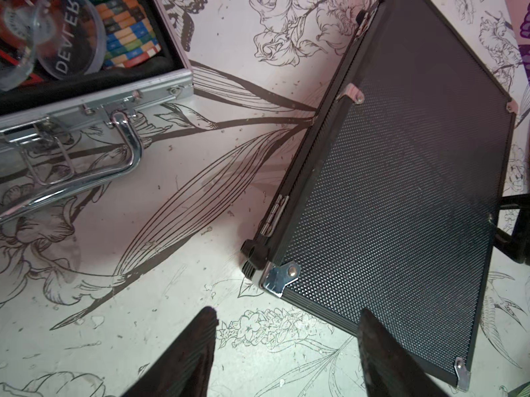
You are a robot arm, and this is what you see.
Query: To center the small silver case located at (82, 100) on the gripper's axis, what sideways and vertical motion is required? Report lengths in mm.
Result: It's 120 millimetres left and 75 millimetres up in the gripper's frame.
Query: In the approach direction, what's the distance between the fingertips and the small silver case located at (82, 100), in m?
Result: I'd say 0.078 metres.
